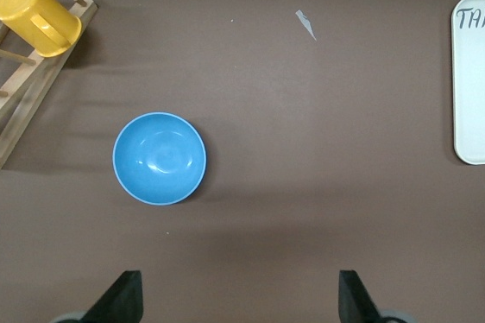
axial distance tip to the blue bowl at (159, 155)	14 inches
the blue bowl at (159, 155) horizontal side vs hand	left
